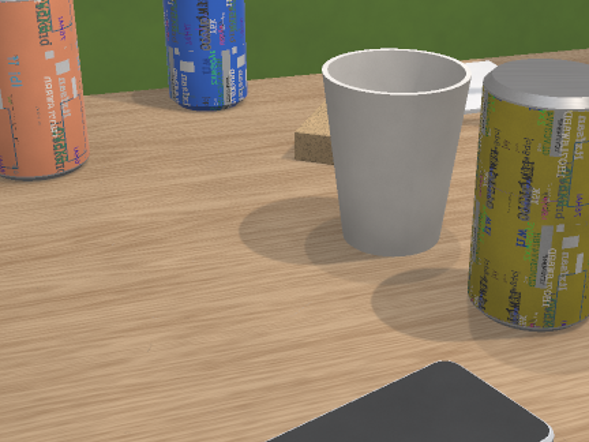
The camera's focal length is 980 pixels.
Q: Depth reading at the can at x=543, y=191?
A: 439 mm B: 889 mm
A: A: 439 mm
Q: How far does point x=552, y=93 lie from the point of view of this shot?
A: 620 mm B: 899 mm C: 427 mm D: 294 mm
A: C: 427 mm
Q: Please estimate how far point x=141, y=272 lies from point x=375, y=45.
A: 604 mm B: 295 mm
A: A: 604 mm
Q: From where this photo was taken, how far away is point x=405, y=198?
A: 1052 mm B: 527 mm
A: B: 527 mm
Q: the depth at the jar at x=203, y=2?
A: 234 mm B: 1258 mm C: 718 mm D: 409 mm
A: C: 718 mm
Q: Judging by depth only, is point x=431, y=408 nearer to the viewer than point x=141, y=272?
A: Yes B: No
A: A: Yes
